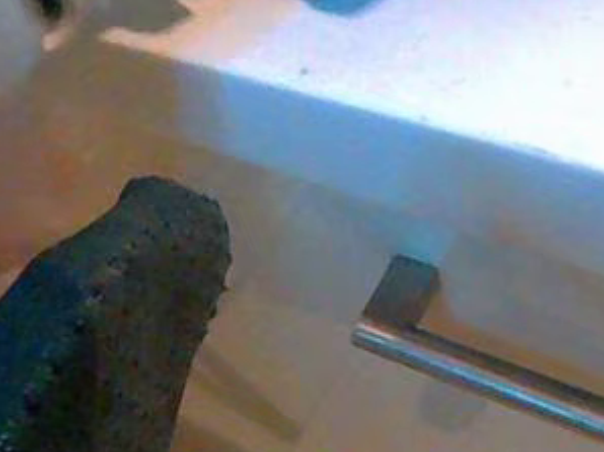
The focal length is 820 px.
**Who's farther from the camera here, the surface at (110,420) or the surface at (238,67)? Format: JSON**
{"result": "surface at (238,67)"}

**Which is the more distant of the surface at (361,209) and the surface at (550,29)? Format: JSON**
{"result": "surface at (361,209)"}

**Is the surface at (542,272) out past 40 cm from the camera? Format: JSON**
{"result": false}

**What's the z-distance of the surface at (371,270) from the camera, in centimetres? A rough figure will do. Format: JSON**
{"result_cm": 25}

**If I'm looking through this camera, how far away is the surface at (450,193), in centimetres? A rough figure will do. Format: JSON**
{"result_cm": 19}

